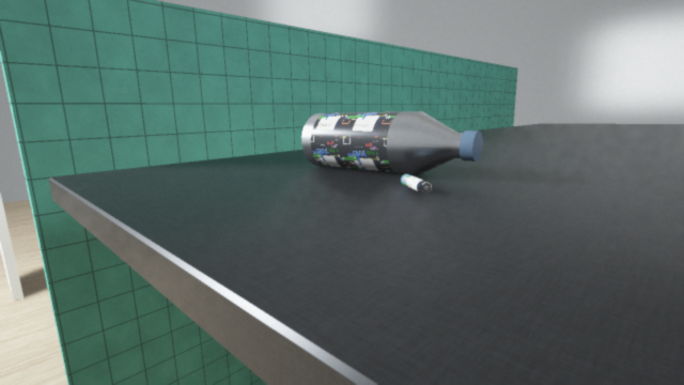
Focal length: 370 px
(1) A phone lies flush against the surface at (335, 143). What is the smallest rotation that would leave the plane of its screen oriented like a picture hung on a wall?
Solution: 1 degree
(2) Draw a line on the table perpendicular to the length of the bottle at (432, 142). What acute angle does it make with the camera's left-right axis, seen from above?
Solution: 51 degrees
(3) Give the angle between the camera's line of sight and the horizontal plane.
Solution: 12 degrees
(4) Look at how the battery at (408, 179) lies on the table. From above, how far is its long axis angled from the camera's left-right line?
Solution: 76 degrees
